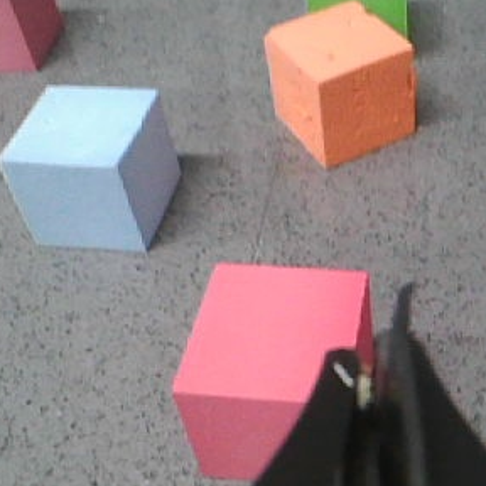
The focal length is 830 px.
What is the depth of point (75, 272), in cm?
41.4
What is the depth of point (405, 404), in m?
0.09
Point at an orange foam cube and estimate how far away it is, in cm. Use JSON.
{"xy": [341, 68], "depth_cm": 42.7}
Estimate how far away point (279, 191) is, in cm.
44.9
